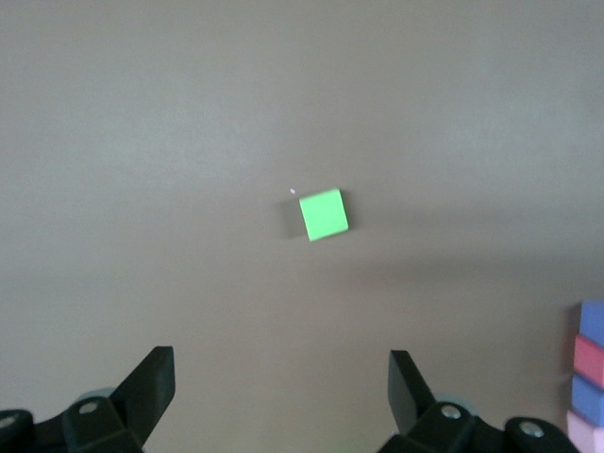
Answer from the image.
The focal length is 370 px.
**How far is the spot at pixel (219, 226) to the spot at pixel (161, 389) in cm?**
roughly 46.2 cm

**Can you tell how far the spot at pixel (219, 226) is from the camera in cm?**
Its depth is about 58.8 cm.

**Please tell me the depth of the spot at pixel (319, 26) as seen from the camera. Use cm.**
That's 54.7 cm.

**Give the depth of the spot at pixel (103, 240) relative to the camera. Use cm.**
Estimated at 59.0 cm.

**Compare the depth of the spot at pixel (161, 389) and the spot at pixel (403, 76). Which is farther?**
The spot at pixel (403, 76) is the farther one.

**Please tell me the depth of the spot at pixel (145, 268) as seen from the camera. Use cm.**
Depth: 59.7 cm.

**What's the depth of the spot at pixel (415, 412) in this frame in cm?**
About 11.5 cm.

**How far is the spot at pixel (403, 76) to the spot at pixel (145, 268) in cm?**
It's about 50.9 cm.

